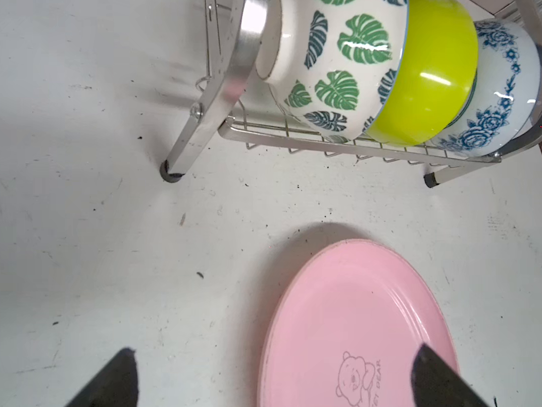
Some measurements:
Would turning the camera to the right make the pink plate @ (357, 314) drift toward the edge of the frame?
A: no
B: yes
A: no
If the camera pans left, will the pink plate @ (357, 314) drift toward the middle of the frame?
A: no
B: yes
A: no
